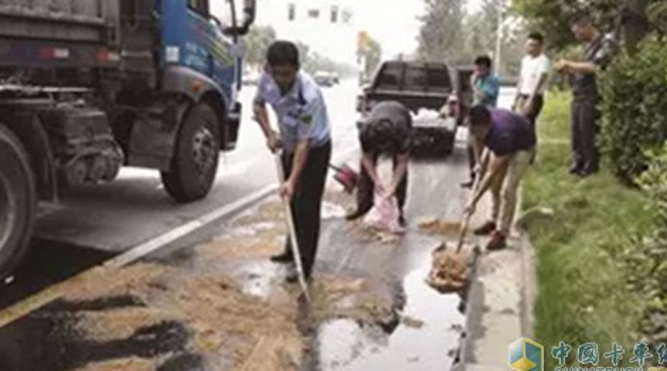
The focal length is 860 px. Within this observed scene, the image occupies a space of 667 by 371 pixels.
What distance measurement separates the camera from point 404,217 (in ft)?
28.1

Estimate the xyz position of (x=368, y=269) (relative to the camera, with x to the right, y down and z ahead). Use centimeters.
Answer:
(27, 64, 649)

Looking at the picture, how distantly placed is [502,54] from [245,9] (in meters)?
56.1

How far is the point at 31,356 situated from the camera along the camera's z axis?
14.5 feet

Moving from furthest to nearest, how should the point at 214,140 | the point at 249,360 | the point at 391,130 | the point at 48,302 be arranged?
the point at 214,140, the point at 391,130, the point at 48,302, the point at 249,360

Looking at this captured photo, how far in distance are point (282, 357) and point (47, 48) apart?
315 cm

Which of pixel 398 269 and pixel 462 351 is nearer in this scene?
pixel 462 351

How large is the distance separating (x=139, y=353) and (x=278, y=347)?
2.44 ft

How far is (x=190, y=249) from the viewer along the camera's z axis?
22.3 ft

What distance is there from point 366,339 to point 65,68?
3.52 meters

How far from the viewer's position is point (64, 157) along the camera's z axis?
6.76 m

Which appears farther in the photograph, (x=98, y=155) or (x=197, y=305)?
(x=98, y=155)

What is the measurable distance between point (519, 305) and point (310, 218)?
4.99ft

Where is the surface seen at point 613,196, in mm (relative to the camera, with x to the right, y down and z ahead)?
(2400, 92, 7417)

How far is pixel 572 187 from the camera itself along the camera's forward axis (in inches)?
324

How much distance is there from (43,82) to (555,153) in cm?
690

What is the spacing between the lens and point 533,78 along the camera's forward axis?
968 centimetres

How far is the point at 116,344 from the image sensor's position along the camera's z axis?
4605 mm

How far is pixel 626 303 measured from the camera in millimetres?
3916

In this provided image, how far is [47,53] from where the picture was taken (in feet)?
20.4

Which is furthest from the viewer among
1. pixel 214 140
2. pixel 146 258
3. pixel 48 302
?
pixel 214 140

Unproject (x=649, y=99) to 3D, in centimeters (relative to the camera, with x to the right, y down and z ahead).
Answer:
(264, -72, 727)

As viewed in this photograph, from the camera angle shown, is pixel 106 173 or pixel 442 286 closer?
pixel 442 286
